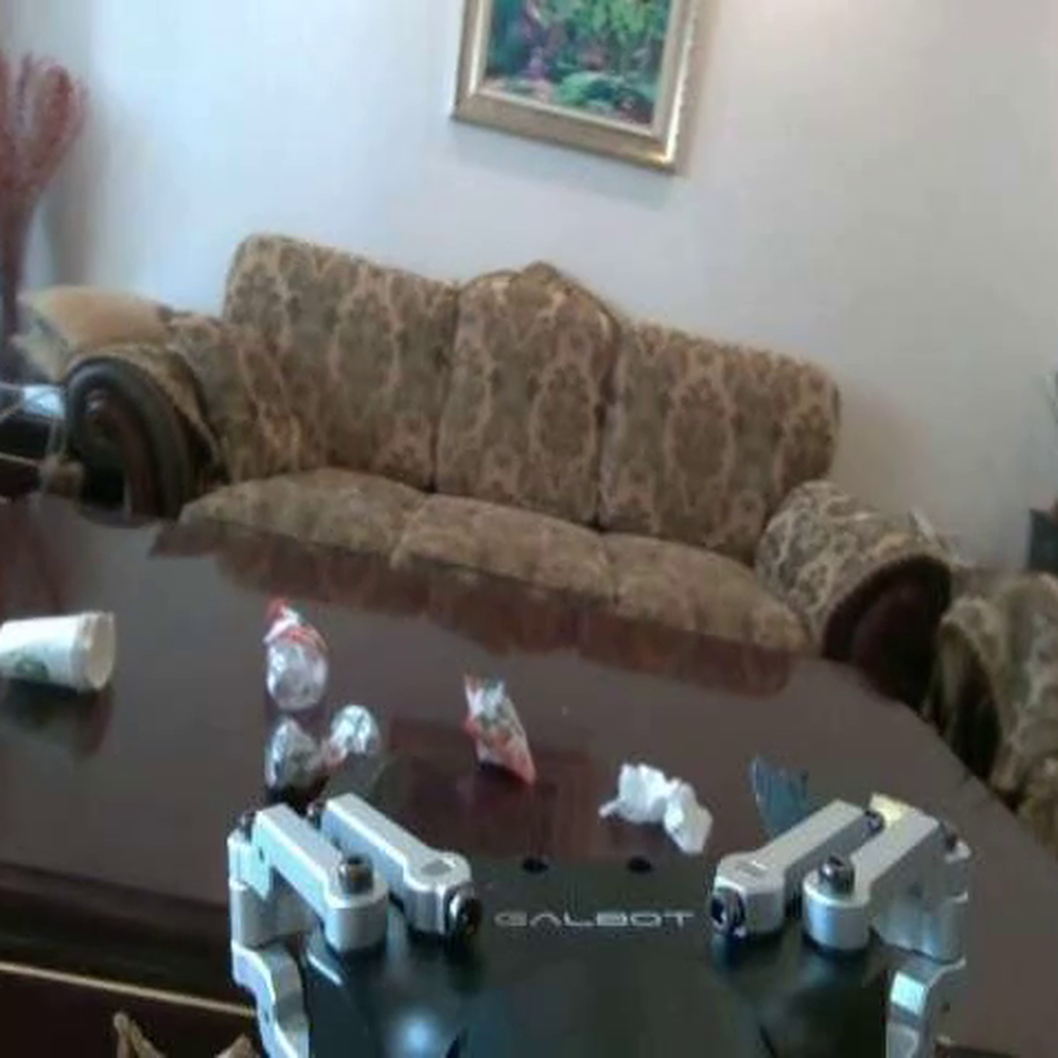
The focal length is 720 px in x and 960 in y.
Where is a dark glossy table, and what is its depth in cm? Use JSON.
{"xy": [67, 761], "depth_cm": 74.0}
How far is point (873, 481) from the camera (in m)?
2.78
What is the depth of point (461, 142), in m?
2.62
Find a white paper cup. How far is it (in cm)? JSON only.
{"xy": [56, 649], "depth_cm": 82.4}
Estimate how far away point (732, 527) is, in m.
2.42
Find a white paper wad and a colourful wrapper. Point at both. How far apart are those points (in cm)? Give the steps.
White paper wad: at (657, 801), depth ≈ 84.6 cm
Colourful wrapper: at (499, 726), depth ≈ 88.0 cm
Offset in the image plane ≈ 19.9 cm
Depth offset = 88.0 - 84.6 = 3.4 cm
Total distance = √(offset in the image plane² + depth offset²) = √(19.9² + 3.4²) = 20.2 cm
